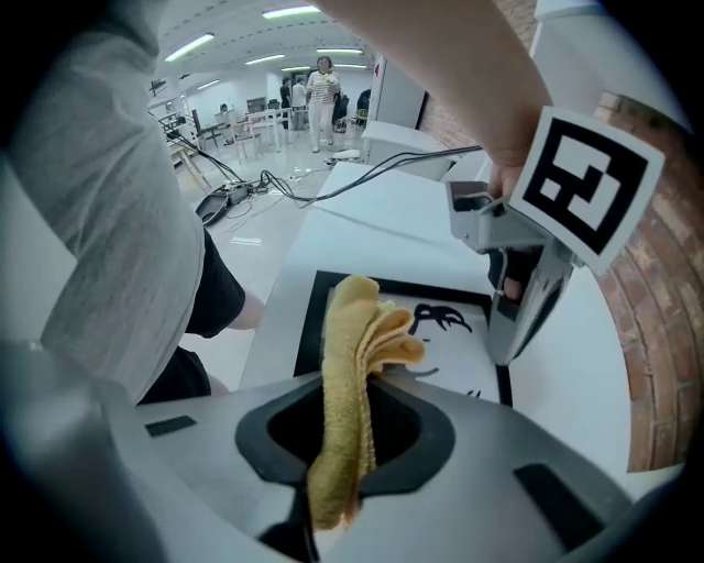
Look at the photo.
**How far off is the spot at column 403, row 189 from the cloth @ column 354, row 352? No need to be exact. Use a full sentence.**
The real-world distance between the cloth @ column 354, row 352 and the spot at column 403, row 189 is approximately 326 mm.

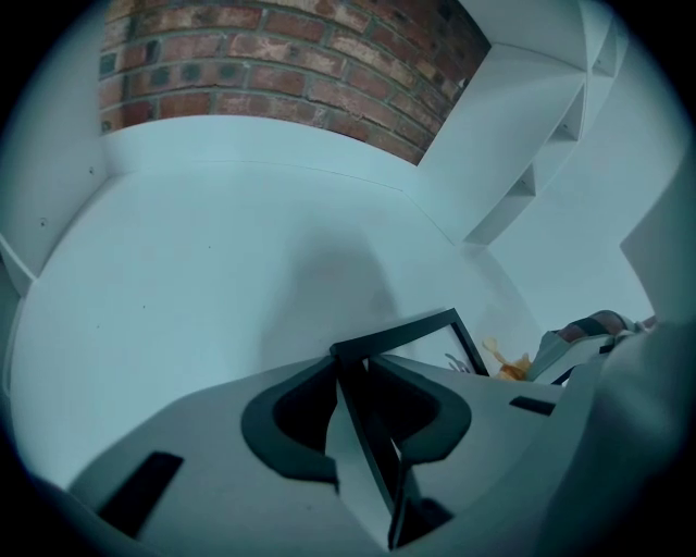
**How far off is the spot at column 448, row 188 from the spot at column 236, row 169? No need to be exact. Use a full sentence.**
The real-world distance between the spot at column 236, row 169 and the spot at column 448, row 188 is approximately 430 mm.

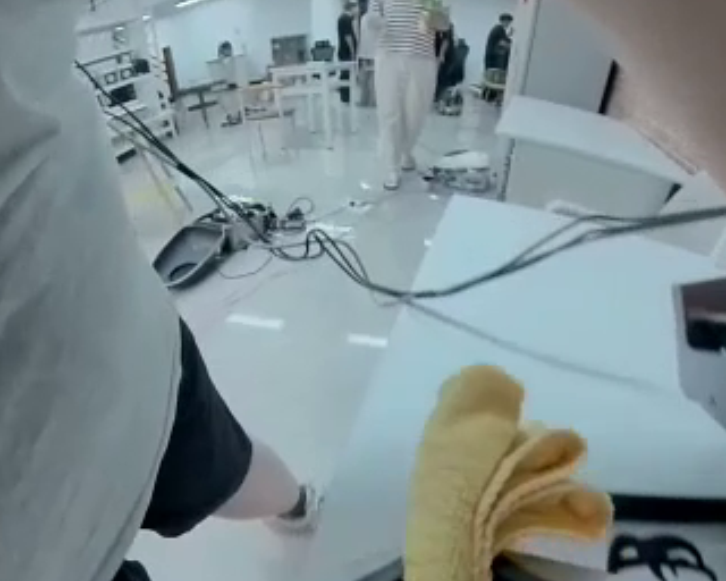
**How far off is the spot at column 375, row 514 from the folded yellow cloth @ column 454, row 511? No need to be exact. Use a full sentence.**
The real-world distance between the folded yellow cloth @ column 454, row 511 and the spot at column 375, row 514 is approximately 72 mm.

